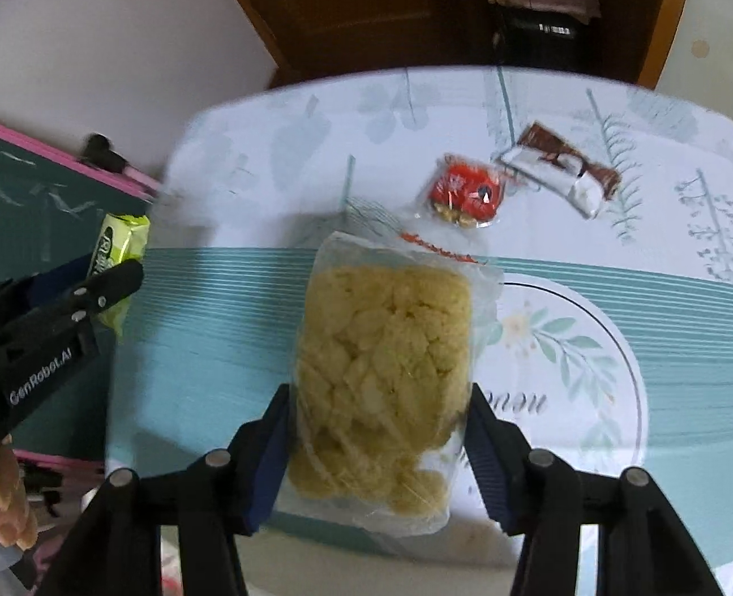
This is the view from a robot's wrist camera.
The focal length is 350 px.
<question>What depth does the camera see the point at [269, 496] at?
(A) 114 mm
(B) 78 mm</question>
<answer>B</answer>
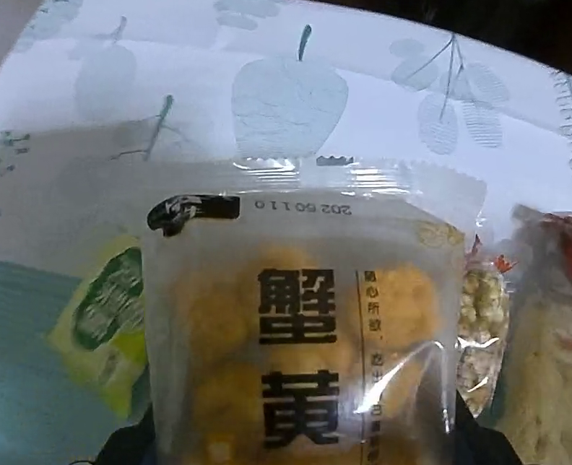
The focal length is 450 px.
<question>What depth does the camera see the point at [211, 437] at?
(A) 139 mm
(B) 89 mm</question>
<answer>B</answer>
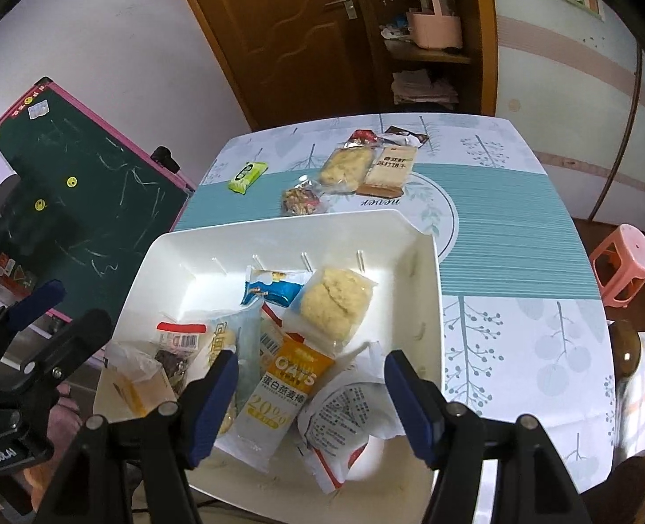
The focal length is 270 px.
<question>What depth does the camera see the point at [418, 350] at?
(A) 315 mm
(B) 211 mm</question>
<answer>B</answer>
